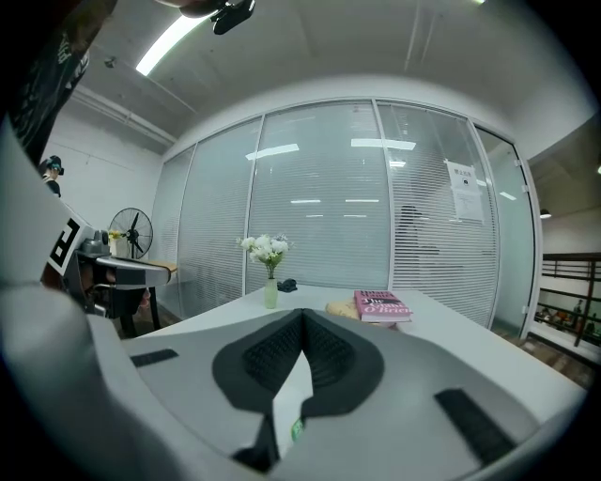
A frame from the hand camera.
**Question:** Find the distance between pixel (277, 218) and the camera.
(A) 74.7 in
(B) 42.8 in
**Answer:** B

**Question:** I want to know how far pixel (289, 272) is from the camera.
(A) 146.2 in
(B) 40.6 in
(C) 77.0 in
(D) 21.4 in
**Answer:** B

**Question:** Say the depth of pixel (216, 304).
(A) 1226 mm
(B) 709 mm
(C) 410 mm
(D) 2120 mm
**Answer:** A

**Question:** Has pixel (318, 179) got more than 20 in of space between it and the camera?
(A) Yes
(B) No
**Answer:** A

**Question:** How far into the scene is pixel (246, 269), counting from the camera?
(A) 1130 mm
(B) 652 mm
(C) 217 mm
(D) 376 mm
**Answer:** A

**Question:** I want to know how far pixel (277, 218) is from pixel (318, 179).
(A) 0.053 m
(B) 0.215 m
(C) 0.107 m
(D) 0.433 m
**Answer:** D

